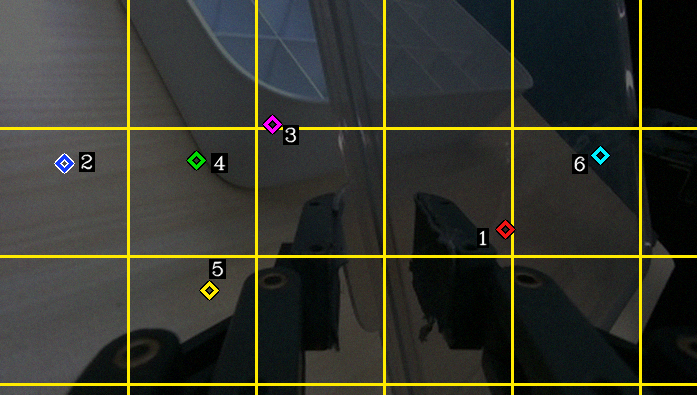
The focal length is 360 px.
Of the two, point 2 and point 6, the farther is point 6.
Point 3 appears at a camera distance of 16.8 centimeters.
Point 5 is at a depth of 16.9 centimeters.
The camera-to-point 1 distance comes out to 18.4 centimeters.
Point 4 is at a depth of 20.8 centimeters.
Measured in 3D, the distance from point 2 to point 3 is 10.3 centimeters.
